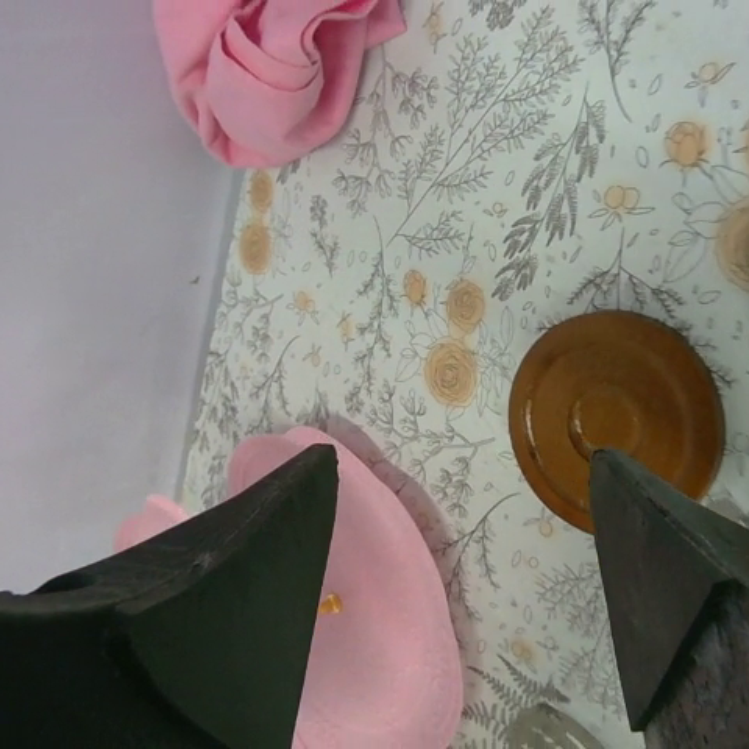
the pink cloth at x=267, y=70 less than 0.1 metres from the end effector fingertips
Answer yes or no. no
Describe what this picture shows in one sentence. Two dark gripper fingers reach over a surface with a floral print, where a pink dish, a round brown dish and a crumpled cloth are lying.
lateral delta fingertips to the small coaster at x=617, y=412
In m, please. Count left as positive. -0.073
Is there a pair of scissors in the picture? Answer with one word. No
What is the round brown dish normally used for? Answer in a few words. Holding food or a cup
